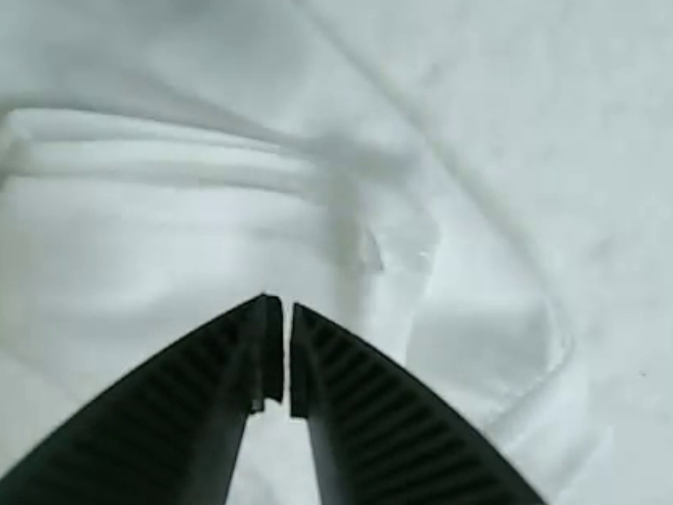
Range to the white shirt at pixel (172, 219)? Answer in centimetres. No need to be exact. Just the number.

20

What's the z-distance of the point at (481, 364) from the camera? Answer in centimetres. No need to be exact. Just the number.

21

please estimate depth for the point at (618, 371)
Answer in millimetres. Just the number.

217

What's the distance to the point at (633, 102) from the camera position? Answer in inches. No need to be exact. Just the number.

8

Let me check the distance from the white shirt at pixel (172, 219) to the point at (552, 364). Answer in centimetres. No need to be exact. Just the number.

12

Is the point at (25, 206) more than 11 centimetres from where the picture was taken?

Yes.

